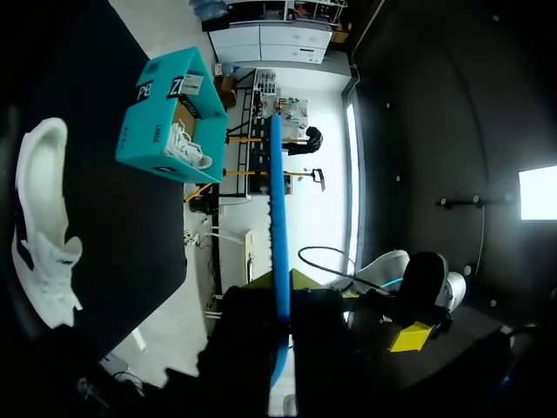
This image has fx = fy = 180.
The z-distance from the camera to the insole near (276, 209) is 9 centimeters.
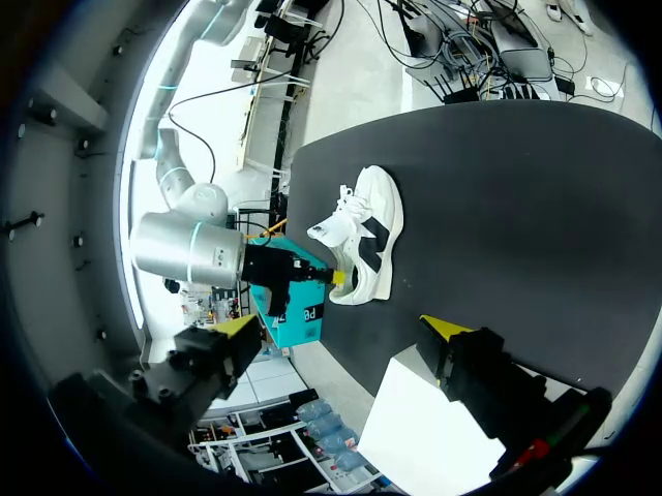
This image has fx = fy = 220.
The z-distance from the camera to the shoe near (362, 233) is 40 centimeters.
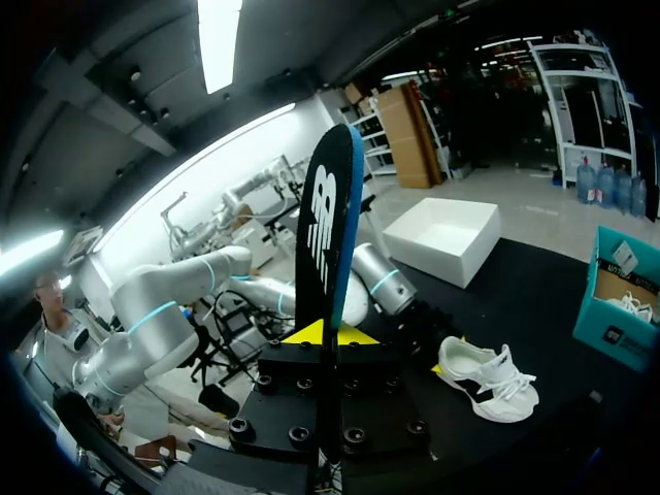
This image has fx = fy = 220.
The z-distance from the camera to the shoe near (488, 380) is 27 centimeters.
